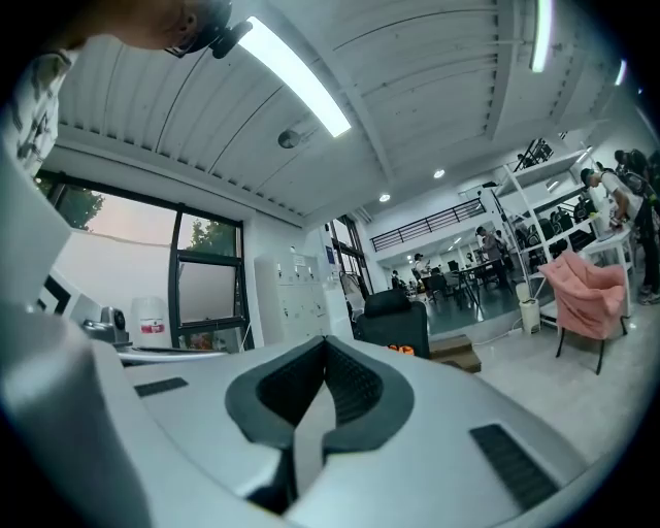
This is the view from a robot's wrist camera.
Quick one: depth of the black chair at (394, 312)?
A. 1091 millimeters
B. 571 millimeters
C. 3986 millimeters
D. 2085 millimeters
A

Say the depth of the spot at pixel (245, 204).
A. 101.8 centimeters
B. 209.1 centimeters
B

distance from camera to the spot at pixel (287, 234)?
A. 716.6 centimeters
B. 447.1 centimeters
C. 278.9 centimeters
C

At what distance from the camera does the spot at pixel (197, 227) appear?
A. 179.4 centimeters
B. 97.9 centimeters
A

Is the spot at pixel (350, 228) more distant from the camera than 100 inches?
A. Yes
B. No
A

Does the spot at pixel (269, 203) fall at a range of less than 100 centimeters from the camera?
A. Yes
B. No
B

